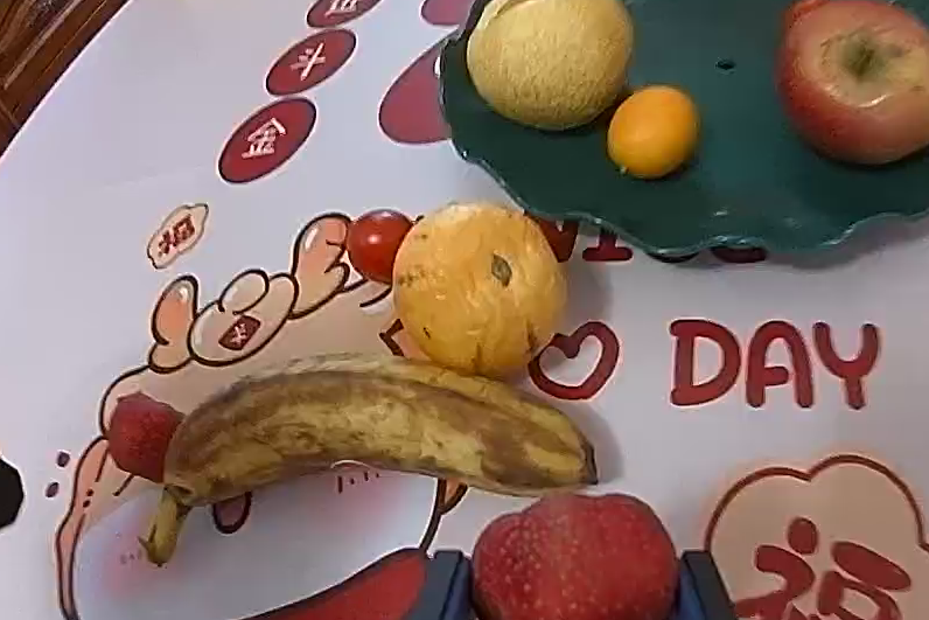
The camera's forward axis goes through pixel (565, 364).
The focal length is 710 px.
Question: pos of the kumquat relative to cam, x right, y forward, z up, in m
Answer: (0.031, 0.245, 0.091)

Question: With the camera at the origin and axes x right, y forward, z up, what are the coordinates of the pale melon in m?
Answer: (-0.007, 0.244, 0.119)

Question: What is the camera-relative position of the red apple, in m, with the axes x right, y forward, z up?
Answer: (0.101, 0.216, 0.106)

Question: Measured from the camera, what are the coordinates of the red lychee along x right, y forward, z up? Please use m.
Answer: (0.000, 0.106, -0.030)

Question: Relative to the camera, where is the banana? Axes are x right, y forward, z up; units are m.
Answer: (-0.054, 0.200, -0.012)

